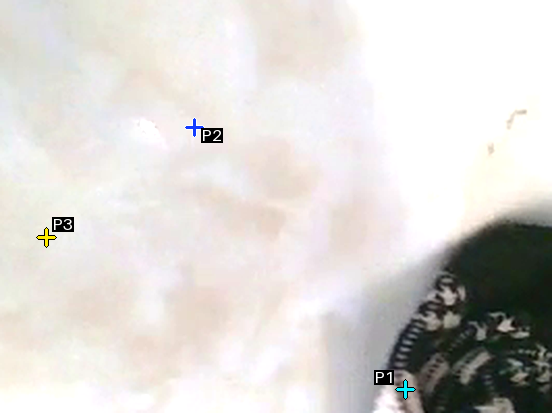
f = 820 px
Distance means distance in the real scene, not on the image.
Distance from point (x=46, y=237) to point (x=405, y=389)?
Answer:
6.0 cm
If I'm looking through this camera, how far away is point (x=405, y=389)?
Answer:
12.8 cm
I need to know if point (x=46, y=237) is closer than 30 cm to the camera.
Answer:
yes
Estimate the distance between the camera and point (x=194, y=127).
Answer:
11.1 cm
